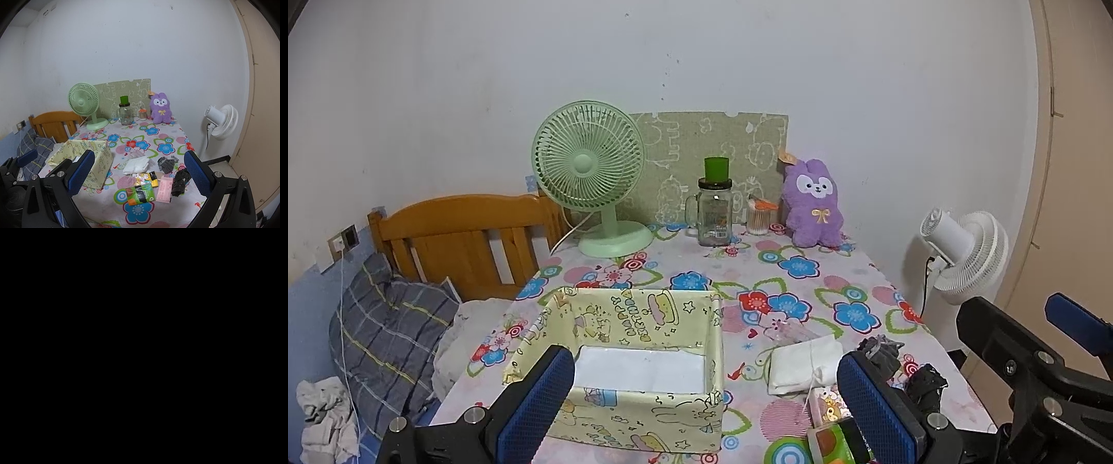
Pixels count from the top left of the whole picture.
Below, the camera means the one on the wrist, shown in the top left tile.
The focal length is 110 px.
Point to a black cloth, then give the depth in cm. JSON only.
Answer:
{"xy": [180, 180], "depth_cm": 26.2}

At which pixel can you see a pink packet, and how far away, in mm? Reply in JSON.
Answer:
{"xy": [164, 189], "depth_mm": 266}

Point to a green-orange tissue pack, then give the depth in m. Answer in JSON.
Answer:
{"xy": [140, 193], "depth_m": 0.240}

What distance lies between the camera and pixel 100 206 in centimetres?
22.3

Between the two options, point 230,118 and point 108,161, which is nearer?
point 108,161

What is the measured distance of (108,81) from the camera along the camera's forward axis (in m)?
0.748

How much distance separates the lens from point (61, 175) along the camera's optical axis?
0.202ft

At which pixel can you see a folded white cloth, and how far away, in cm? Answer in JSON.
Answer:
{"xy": [136, 164], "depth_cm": 32.3}

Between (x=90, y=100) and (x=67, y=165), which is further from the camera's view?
(x=90, y=100)

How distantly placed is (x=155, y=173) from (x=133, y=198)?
12.5 centimetres

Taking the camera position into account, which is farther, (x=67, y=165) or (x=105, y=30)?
(x=105, y=30)

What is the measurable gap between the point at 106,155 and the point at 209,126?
0.727 metres

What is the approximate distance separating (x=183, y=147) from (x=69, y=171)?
46.5 cm

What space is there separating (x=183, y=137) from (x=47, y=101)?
1239 millimetres

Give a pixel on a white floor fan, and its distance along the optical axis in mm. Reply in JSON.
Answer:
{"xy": [222, 121], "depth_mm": 614}

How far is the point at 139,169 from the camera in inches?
12.05

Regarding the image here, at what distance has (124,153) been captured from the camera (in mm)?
452

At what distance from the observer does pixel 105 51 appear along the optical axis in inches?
25.80

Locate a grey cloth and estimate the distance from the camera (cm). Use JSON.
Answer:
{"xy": [166, 163], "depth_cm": 34.3}

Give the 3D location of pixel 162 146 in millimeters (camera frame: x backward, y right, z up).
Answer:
(-480, 108, -119)

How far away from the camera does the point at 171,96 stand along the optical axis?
778 mm

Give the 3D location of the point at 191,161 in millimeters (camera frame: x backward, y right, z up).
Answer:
(-95, 53, -42)

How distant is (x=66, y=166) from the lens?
0.109m
